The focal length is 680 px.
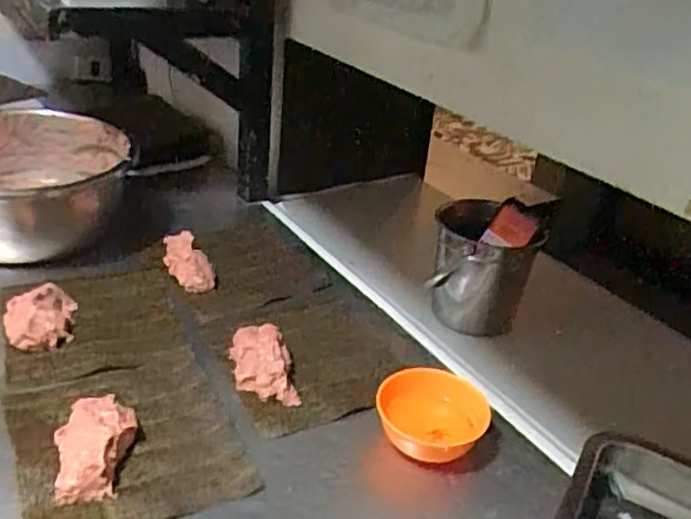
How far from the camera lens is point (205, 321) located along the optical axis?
813 mm

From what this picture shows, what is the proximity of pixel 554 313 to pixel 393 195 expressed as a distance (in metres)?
0.442

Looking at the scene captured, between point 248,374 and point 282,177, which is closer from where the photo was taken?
point 248,374

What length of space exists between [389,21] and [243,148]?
349mm

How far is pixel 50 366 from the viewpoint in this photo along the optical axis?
71.2cm

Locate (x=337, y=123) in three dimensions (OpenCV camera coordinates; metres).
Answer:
(-0.012, -0.217, 1.086)

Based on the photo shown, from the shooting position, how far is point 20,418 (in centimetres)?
64.5

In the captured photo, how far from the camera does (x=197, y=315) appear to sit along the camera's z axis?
0.825 m

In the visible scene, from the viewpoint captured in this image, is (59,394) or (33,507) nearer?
(33,507)

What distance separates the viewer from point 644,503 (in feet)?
2.008

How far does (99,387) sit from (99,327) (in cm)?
12.0

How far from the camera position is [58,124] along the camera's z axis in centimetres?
103.2

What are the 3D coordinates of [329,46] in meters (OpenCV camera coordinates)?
(-0.024, -0.324, 1.039)

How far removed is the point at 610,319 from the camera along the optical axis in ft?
2.757

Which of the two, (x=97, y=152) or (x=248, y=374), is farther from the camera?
(x=97, y=152)

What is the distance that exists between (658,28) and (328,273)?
0.498 metres

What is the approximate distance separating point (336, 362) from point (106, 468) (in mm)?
281

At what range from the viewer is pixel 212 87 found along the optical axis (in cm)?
109.5

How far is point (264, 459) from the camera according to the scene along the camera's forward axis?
632 millimetres

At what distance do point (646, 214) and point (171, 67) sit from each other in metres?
0.755

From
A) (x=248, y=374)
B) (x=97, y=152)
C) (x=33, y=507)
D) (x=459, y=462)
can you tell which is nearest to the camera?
(x=33, y=507)

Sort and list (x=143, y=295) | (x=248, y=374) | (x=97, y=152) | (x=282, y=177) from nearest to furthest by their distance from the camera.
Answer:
(x=248, y=374) < (x=143, y=295) < (x=97, y=152) < (x=282, y=177)

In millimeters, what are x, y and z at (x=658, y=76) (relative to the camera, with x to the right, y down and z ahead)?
(367, -215, 797)
